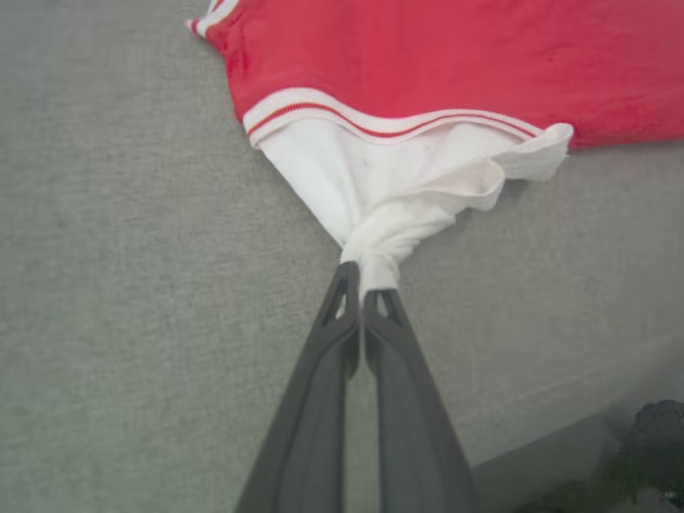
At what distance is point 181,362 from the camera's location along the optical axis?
5.58 inches

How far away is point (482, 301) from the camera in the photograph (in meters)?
0.160

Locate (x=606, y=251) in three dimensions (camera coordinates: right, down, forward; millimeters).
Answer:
(145, -2, 174)

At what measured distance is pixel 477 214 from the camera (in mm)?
171

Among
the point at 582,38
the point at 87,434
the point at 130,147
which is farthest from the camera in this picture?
the point at 582,38

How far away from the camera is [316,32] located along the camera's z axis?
0.178 metres

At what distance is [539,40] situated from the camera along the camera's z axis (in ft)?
0.693

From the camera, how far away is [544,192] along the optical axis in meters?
0.179

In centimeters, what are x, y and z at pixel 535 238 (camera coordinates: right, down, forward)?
(10.1, -0.9, 17.1)

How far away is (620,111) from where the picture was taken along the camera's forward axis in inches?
7.17

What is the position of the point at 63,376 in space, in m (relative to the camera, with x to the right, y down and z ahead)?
(-0.103, 0.045, 0.137)

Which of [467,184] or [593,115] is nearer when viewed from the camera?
[467,184]

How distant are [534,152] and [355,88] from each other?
0.093m

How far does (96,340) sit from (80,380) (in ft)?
0.049

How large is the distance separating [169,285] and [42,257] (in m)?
0.051

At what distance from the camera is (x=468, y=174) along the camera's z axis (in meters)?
0.138

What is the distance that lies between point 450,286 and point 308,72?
0.123 metres

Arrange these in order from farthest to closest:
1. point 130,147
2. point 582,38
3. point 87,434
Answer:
point 582,38 → point 130,147 → point 87,434

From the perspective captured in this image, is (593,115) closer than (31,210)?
No

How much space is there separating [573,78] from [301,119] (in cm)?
18.0

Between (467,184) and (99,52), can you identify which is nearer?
(467,184)

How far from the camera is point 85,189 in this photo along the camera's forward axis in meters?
0.157

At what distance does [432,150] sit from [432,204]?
0.137ft
